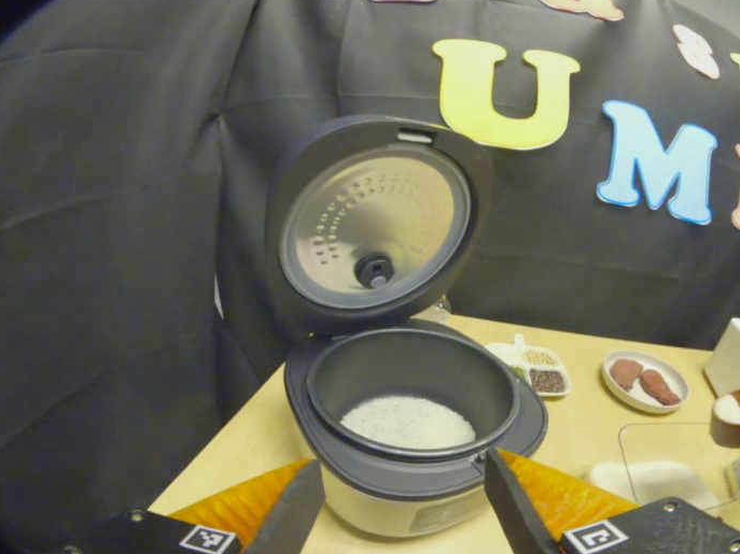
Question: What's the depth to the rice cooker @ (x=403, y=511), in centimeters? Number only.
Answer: 20.5

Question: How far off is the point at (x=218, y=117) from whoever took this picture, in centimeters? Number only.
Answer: 74.3

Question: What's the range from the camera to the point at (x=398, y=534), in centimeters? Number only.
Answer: 22.9

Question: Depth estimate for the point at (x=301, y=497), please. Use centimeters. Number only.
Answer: 10.3

